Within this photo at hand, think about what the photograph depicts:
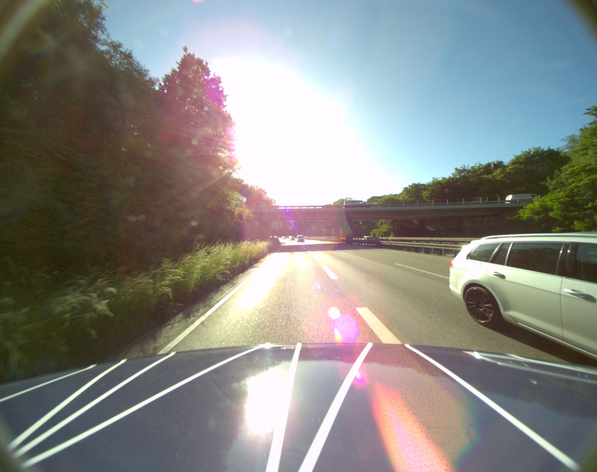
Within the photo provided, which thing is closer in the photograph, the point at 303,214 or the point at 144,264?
the point at 144,264

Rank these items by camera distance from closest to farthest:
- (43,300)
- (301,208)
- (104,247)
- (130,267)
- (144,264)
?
(43,300) < (104,247) < (130,267) < (144,264) < (301,208)

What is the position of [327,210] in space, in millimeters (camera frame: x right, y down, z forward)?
(4759, -4732, 36379)

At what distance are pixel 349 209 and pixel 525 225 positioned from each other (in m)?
21.6

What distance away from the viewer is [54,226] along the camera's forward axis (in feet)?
18.2

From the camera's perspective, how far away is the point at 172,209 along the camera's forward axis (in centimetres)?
1124

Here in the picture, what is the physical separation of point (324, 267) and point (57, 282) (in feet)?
31.5

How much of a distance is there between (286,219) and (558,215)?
40.1 meters

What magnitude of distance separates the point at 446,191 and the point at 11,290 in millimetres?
63916

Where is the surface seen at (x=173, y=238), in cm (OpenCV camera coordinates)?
(-610, 1, 1017)

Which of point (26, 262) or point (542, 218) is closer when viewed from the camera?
point (26, 262)

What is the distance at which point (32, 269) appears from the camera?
509 centimetres

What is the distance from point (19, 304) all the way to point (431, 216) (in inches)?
2043

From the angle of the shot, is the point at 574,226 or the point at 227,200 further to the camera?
the point at 574,226

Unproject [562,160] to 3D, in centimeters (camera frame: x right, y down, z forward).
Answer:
(5331, -1570, 4253)

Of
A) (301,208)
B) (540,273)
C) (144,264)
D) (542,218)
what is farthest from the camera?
(301,208)

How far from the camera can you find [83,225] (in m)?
6.05

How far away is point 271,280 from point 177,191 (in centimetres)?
760

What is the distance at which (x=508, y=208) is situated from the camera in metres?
31.5

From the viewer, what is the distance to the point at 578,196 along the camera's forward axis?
22.4m

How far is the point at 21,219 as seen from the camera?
4.76m

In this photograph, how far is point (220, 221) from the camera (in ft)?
52.3

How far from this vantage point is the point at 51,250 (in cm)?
539
